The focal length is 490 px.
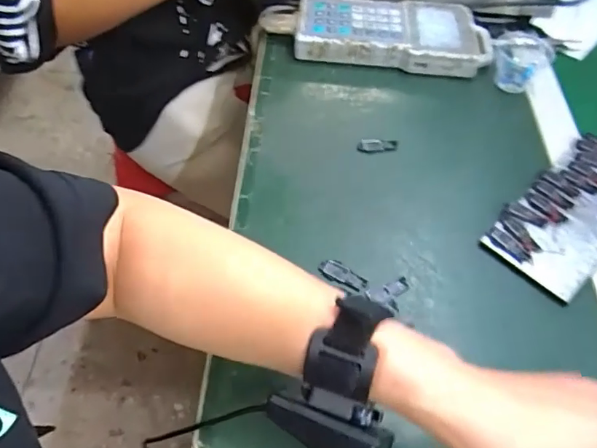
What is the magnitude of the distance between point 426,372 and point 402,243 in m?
0.182

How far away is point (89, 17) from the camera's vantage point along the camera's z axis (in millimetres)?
566

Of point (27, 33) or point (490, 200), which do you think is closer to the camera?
point (490, 200)

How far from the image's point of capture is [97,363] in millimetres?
1083

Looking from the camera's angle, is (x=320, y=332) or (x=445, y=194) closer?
(x=320, y=332)

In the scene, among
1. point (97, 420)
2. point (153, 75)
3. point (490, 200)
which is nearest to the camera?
point (490, 200)

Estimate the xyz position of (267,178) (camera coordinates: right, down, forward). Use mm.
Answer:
(-28, -41, 449)

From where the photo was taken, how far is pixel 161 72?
0.703 metres

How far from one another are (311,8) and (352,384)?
0.449m

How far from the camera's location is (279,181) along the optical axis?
44.8 centimetres

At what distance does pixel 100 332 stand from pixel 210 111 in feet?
2.062

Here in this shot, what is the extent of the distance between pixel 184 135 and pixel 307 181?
35.5cm

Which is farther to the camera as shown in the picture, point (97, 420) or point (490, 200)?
point (97, 420)

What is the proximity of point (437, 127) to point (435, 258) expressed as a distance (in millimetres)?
156

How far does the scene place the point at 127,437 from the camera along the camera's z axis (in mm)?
992

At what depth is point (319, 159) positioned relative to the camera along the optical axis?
18.26 inches

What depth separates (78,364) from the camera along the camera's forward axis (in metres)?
1.079

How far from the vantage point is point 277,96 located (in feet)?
1.697

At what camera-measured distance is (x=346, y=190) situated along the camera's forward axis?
0.445 meters

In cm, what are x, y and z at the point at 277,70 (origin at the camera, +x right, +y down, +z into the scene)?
(-2.4, -17.2, 54.8)

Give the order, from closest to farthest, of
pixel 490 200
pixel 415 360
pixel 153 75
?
1. pixel 415 360
2. pixel 490 200
3. pixel 153 75

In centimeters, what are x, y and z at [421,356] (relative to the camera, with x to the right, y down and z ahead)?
(6.3, 6.7, 25.0)

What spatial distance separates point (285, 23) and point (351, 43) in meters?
0.082
